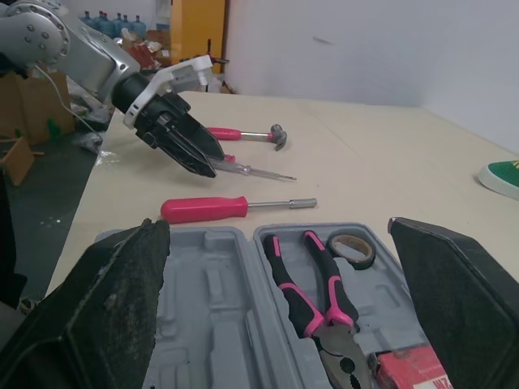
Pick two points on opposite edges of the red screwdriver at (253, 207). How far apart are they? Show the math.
Physical size: about 17.1 cm
Edges: (160, 212), (316, 204)
Size in pixels = sqrt((316 - 160)^2 + (212 - 204)^2) = 156 px
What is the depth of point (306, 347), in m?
0.20
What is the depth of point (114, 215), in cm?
30.3
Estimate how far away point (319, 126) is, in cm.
62.1
